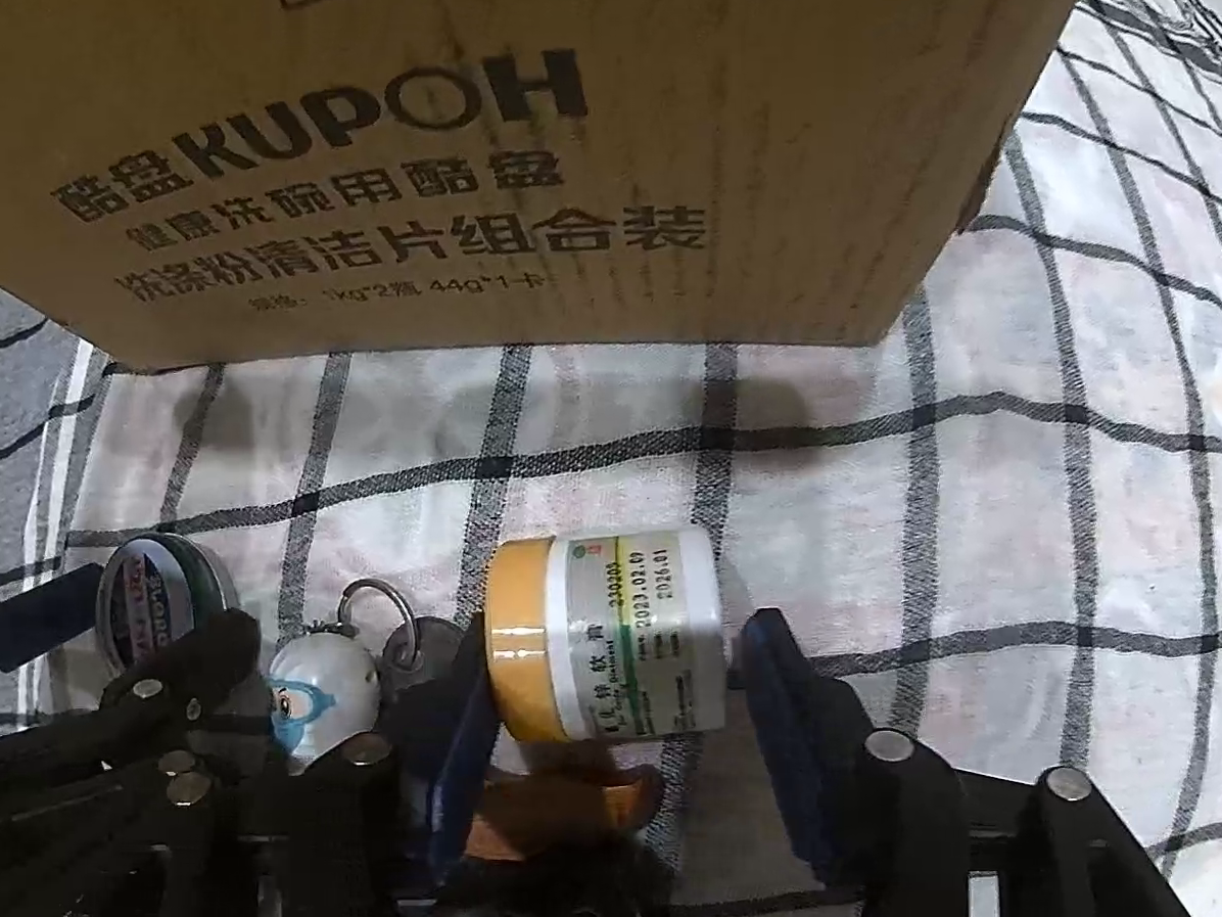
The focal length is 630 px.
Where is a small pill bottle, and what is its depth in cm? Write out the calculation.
Location: (601, 631)
Edge pixels: (486, 645), (722, 629)
Size in pixels = √((722 − 486)² + (645 − 629)²) = 237 px
Actual size ≈ 3.9 cm
Depth = focal length × actual size / size in pixels = 630 × 3.9 / 237 = 10.4 cm
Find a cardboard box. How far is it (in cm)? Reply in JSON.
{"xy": [277, 59], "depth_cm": 5.8}
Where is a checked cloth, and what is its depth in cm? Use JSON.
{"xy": [1112, 516], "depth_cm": 12.7}
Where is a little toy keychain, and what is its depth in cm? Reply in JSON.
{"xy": [322, 678], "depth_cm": 11.4}
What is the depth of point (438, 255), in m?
0.11
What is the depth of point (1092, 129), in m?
0.16
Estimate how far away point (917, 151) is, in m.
0.07
